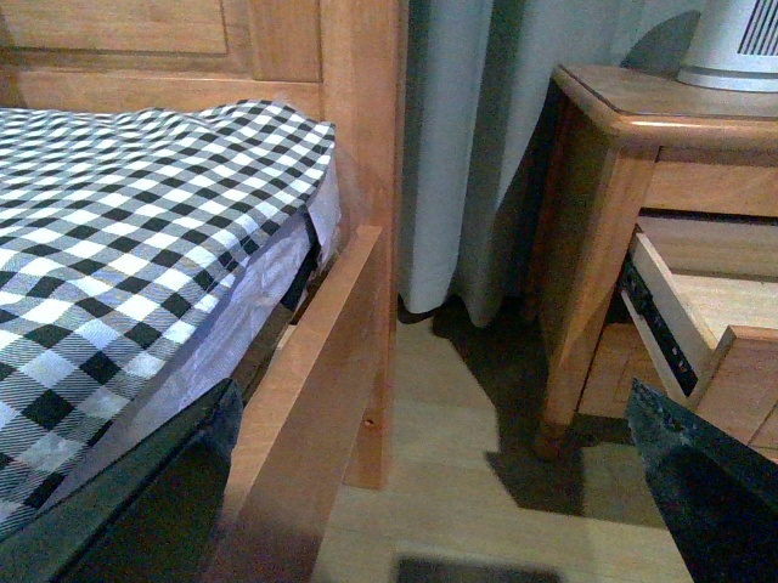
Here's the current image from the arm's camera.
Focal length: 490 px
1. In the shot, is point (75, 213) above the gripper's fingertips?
Yes.
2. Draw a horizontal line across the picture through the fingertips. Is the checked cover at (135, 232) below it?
No.
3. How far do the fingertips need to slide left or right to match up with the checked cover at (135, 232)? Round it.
For the checked cover at (135, 232): 12 cm to the left.
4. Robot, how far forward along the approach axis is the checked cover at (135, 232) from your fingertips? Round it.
That'd be 13 cm.
